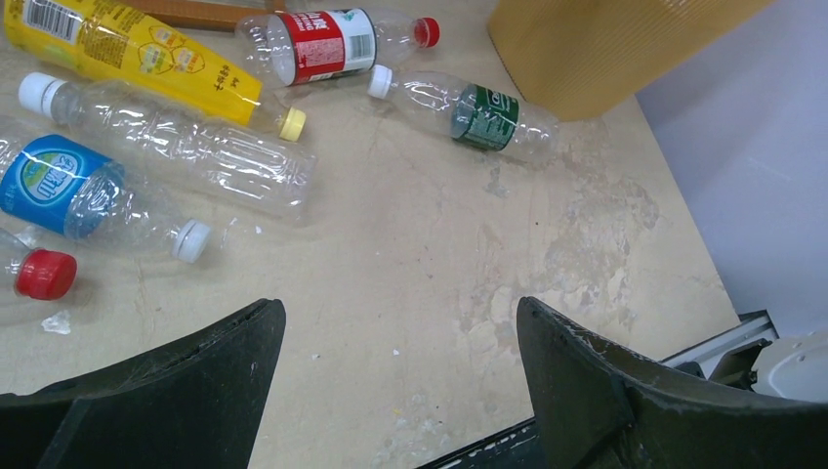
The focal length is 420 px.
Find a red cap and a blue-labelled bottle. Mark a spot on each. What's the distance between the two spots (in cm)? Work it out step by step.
Red cap: pixel (50, 266), depth ≈ 26.5 cm
Blue-labelled bottle: pixel (70, 190), depth ≈ 27.2 cm
Difference in the image plane ≈ 5.0 cm
Depth difference = 27.2 - 26.5 = 0.7 cm
Distance = sqrt(difference in the image plane^2 + depth difference^2) = sqrt(5.0^2 + 0.7^2) = 5.0 cm
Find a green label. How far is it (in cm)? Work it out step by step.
Location: (490, 126)
Edges: (455, 109), (514, 128)
Apparent size = sqrt((514 - 455)^2 + (128 - 109)^2) = 62 px
True size ≈ 7.1 cm
Depth = focal length * true size / apparent size = 420 * 7.1 / 62 = 48.1 cm
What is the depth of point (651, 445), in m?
0.064
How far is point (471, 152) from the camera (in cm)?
50.4
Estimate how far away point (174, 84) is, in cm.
33.4
